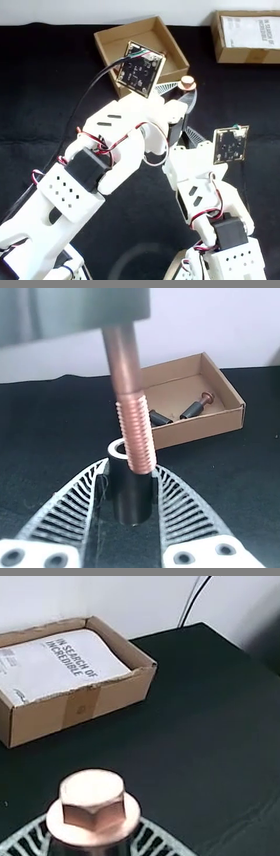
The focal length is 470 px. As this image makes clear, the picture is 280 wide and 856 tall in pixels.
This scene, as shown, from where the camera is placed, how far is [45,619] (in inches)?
21.37

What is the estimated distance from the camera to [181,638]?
712 mm

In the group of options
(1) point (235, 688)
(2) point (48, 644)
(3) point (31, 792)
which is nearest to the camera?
(3) point (31, 792)

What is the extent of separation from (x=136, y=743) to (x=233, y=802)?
4.67 inches

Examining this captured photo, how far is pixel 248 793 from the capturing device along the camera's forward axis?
0.492 m

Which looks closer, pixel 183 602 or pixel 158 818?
pixel 158 818

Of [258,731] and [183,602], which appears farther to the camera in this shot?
[183,602]

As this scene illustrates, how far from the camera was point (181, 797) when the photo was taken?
46.2cm

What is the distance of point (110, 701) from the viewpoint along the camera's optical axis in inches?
20.37

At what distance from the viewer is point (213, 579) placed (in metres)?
0.727

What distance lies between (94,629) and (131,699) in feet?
0.336

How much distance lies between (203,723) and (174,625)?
8.50 inches

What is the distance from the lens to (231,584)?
0.769m

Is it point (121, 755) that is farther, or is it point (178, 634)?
point (178, 634)

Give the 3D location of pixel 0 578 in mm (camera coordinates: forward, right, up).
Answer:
(472, -135, 132)

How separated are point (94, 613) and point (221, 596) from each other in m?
0.265

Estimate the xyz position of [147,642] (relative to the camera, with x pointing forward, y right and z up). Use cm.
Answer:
(67.5, 1.0, 10.3)

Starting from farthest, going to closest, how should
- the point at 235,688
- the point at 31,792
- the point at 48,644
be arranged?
the point at 235,688, the point at 48,644, the point at 31,792

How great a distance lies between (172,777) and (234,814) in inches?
2.81

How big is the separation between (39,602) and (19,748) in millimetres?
168

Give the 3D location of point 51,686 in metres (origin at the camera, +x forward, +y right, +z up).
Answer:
(0.483, -0.089, 0.029)

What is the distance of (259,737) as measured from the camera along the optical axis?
0.573 meters

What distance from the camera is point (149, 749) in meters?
0.503
